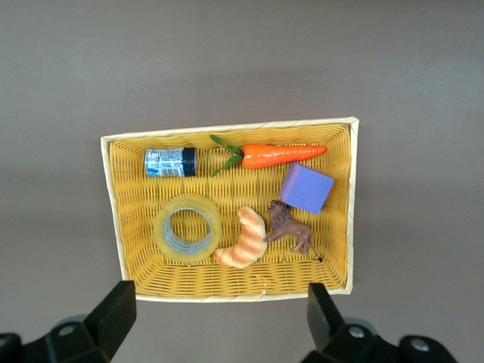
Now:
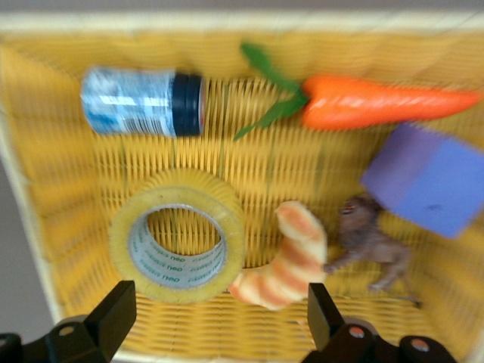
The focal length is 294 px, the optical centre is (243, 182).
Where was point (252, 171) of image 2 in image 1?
[223, 192]
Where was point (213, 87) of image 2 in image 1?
[201, 152]
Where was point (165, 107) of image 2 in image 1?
[179, 163]
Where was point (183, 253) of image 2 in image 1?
[190, 241]
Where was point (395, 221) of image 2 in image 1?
[301, 214]
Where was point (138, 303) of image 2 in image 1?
[166, 268]
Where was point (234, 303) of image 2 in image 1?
[220, 267]
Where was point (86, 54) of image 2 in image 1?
[145, 143]
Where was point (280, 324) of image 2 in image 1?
[246, 278]
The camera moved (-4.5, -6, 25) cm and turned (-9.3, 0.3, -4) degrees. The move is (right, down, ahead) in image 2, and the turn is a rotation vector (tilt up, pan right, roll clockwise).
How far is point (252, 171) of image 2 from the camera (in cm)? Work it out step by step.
In image 1: (223, 192)
Lens distortion: small
With the camera's turn undone = (223, 192) rotated by (9.3, -0.3, 4) degrees = (222, 143)
Disparity in x = 222 - 252 = -30 px
Pixels from centre = 222 - 243 = -21 px
Depth = (focal length * move right - pixels from centre * move ahead) / disparity = (294 * (-4.5) - (-21) * 25) / (-30) = (-1323 - (-525)) / (-30) = -798 / (-30) = 26.6 cm
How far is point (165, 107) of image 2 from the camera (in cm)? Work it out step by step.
In image 1: (179, 163)
Lens distortion: small
With the camera's turn undone = (179, 163) rotated by (9.3, -0.3, 4) degrees = (179, 109)
Disparity in x = 179 - 165 = 14 px
Pixels from centre = 179 - 243 = -64 px
Depth = (focal length * move right - pixels from centre * move ahead) / disparity = (294 * (-4.5) - (-64) * 25) / 14 = (-1323 - (-1600)) / 14 = 277 / 14 = 19.8 cm
